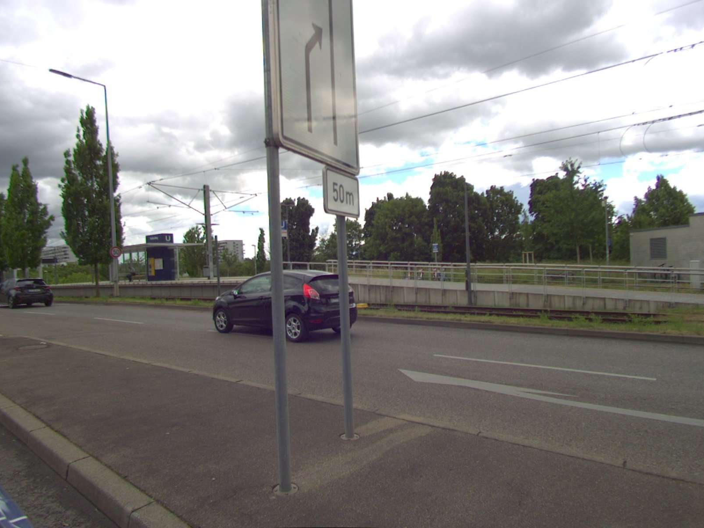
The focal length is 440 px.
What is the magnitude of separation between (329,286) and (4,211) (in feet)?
123

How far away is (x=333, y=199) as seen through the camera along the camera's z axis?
3.20 m

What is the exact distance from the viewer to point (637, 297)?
586 inches

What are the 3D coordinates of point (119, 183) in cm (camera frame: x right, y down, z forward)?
(-1404, -475, 2587)

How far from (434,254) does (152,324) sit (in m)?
28.9

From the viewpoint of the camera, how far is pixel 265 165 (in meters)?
2.56

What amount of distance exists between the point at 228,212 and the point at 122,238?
25.3ft

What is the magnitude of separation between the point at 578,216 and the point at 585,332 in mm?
23059

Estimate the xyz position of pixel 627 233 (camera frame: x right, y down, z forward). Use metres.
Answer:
(21.96, -2.36, 36.24)

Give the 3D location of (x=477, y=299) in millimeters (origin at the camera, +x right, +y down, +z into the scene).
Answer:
(4857, 1361, 17362)

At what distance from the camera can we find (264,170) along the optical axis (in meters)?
2.53

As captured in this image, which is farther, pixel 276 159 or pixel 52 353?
pixel 52 353

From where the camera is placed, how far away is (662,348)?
7.60 m

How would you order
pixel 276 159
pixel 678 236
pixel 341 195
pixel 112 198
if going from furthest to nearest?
pixel 678 236 > pixel 112 198 > pixel 341 195 > pixel 276 159

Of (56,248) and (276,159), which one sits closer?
(276,159)

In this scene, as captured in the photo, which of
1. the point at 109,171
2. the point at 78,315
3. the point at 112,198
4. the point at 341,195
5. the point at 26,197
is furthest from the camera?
the point at 26,197

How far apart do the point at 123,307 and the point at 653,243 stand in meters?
31.4

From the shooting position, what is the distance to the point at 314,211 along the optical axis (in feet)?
189

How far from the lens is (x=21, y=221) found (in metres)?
30.0

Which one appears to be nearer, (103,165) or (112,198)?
(112,198)

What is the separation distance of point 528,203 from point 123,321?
125 ft

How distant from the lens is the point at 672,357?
23.2 ft

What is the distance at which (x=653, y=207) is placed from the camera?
42269 mm
